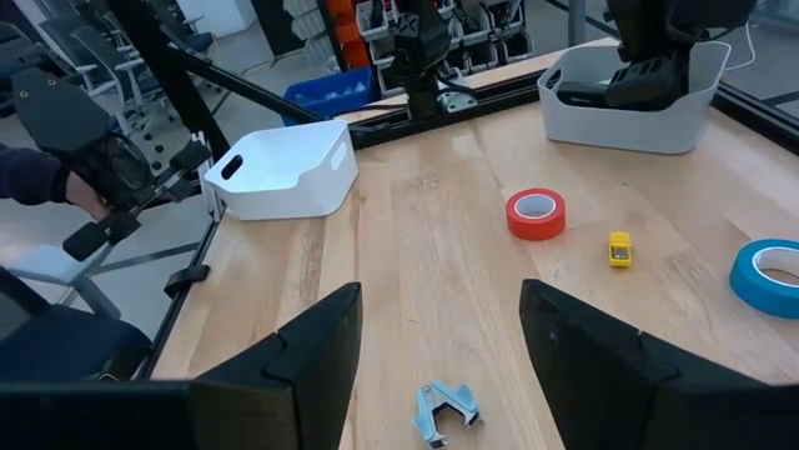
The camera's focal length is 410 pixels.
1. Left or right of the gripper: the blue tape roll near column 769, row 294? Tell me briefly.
I'd say right.
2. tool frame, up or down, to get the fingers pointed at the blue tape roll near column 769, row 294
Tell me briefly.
Move down.
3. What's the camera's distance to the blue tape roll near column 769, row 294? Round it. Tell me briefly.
It's roughly 0.30 m from the lens.
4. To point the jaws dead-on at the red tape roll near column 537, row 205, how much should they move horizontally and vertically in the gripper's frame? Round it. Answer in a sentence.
It's 0.14 m right and 0.08 m down in the gripper's frame.
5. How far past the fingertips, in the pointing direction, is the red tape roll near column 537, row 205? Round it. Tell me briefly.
0.33 m or so.
